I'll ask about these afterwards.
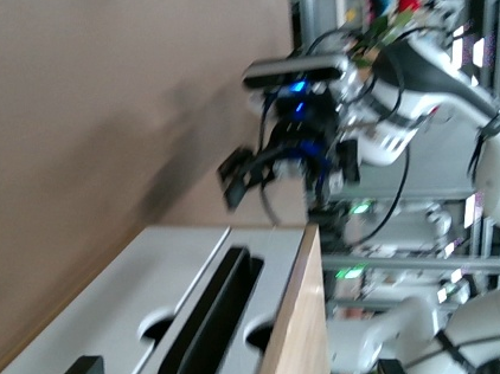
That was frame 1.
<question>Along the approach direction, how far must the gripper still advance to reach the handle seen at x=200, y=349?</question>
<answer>Something like 14.2 cm.</answer>
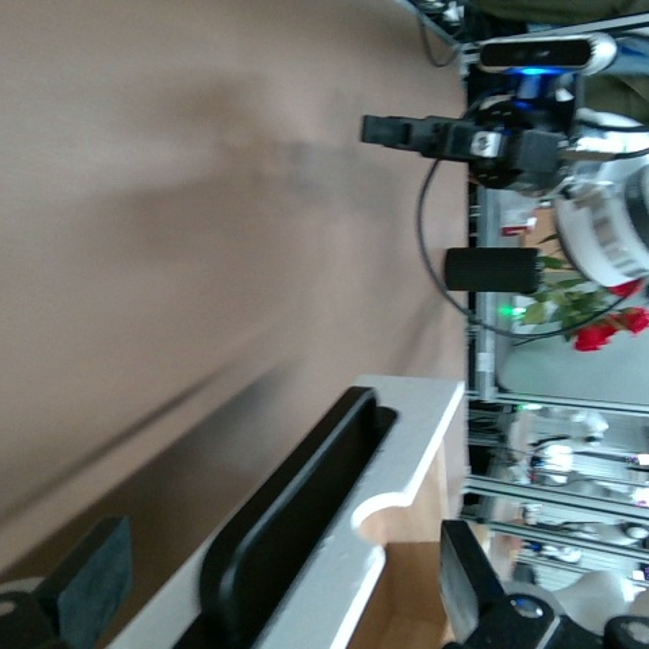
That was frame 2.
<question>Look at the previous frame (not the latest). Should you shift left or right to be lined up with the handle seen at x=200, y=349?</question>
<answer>The handle seen at x=200, y=349? left.</answer>
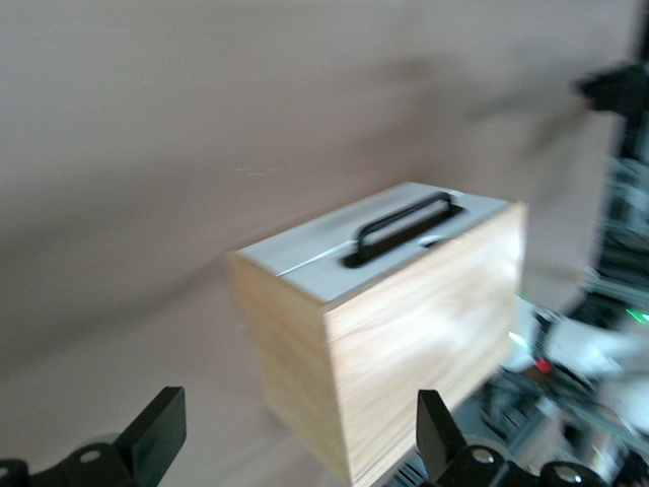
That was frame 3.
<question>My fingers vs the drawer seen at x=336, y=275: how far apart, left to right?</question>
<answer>Approximately 1.9 cm right.</answer>
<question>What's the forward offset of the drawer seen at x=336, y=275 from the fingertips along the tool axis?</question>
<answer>That'd be 24.3 cm.</answer>
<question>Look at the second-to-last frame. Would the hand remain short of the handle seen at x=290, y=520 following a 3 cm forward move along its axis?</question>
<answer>Yes</answer>
